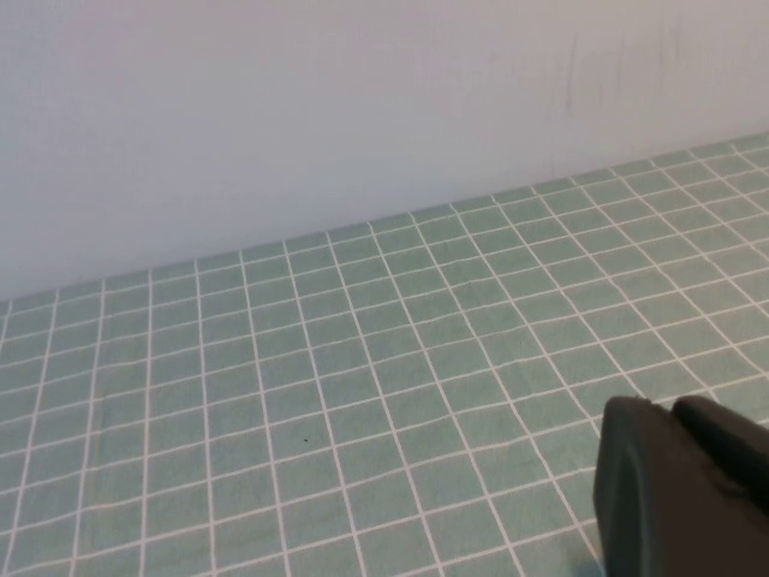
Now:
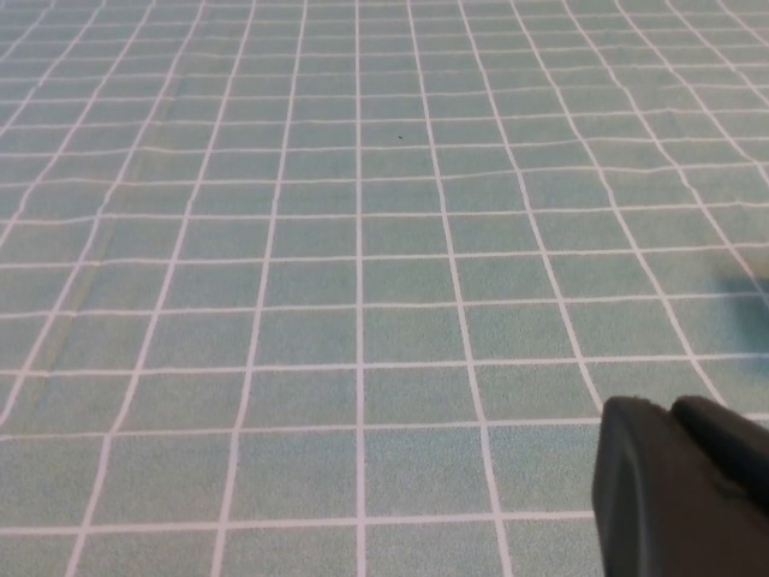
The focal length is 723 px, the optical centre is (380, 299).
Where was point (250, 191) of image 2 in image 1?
[189, 543]
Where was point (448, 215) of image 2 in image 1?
[358, 536]
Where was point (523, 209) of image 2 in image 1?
[416, 514]
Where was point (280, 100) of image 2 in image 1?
[195, 412]
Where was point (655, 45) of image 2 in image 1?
[497, 274]
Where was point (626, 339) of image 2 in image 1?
out of view
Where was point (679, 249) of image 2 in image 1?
[540, 538]
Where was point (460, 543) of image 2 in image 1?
out of view
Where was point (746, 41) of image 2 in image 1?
[570, 254]
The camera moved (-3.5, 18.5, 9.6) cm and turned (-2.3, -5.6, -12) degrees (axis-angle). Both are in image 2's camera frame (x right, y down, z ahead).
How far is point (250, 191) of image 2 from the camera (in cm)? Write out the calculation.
In image 1: (189, 543)
Lens distortion: small
Corrected for the turn = (189, 543) rotated by (2.3, 5.6, 12) degrees = (223, 470)
Disparity in y = 470 - 191 = 279 px
Pixels from centre = 470 - 299 = 171 px
Depth = (focal length × move down - pixels from centre × move ahead) / disparity = (723 × 18.5 - 171 × 9.6) / 279 = (13375.5 - 1641.6) / 279 = 11733.9 / 279 = 42.1 cm
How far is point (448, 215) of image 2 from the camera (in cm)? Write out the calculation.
In image 1: (358, 536)
Lens distortion: small
Corrected for the turn = (358, 536) rotated by (2.3, 5.6, 12) degrees = (383, 502)
Disparity in y = 502 - 215 = 287 px
Pixels from centre = 502 - 299 = 203 px
Depth = (focal length × move down - pixels from centre × move ahead) / disparity = (723 × 18.5 - 203 × 9.6) / 287 = (13375.5 - 1948.8) / 287 = 11426.7 / 287 = 39.8 cm
